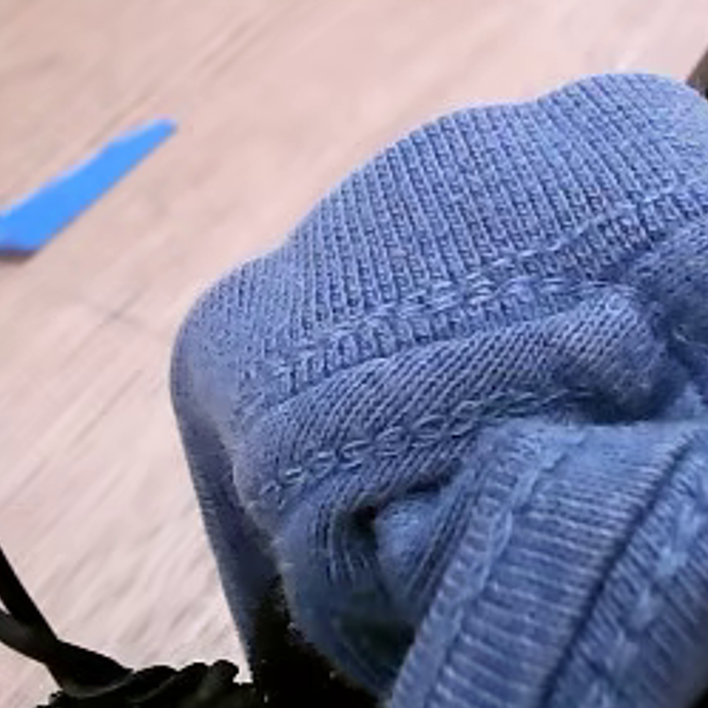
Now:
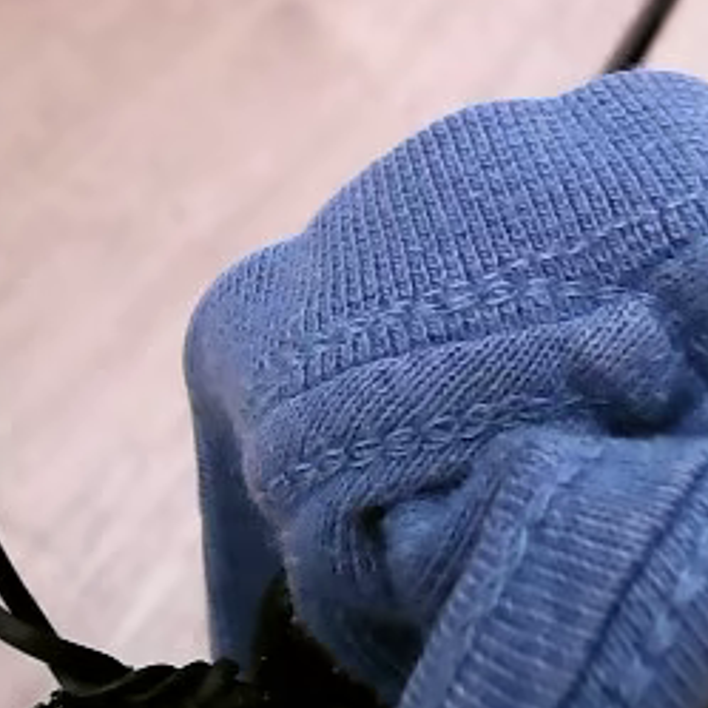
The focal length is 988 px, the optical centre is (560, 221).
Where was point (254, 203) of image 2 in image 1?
[425, 100]
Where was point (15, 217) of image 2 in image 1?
[209, 116]
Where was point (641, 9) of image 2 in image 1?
out of view
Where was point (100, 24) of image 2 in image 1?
out of view
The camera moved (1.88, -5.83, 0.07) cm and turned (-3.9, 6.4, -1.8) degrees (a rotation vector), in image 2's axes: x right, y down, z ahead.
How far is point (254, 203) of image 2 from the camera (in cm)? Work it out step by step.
Same point in image 1: (425, 100)
Lens distortion: small
Without the rotation = (425, 100) rotated by (3.9, -6.4, 1.8) degrees = (313, 21)
Parallax in y = 21 - 203 = -182 px
Pixels from centre = 21 - 221 = -200 px
Depth = (focal length · move down - pixels from centre · move ahead) / parallax = (988 · (-5.83) - (-200) · 0.07) / (-182) = (-5760.04 - (-14)) / (-182) = -5746.04 / (-182) = 31.6 cm
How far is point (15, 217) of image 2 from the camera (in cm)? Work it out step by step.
Same point in image 1: (209, 116)
Lens distortion: small
Without the rotation = (209, 116) rotated by (3.9, -6.4, 1.8) degrees = (79, 27)
Parallax in y = 27 - 217 = -190 px
Pixels from centre = 27 - 221 = -194 px
Depth = (focal length · move down - pixels from centre · move ahead) / parallax = (988 · (-5.83) - (-194) · 0.07) / (-190) = (-5760.04 - (-13.58)) / (-190) = -5746.46 / (-190) = 30.2 cm
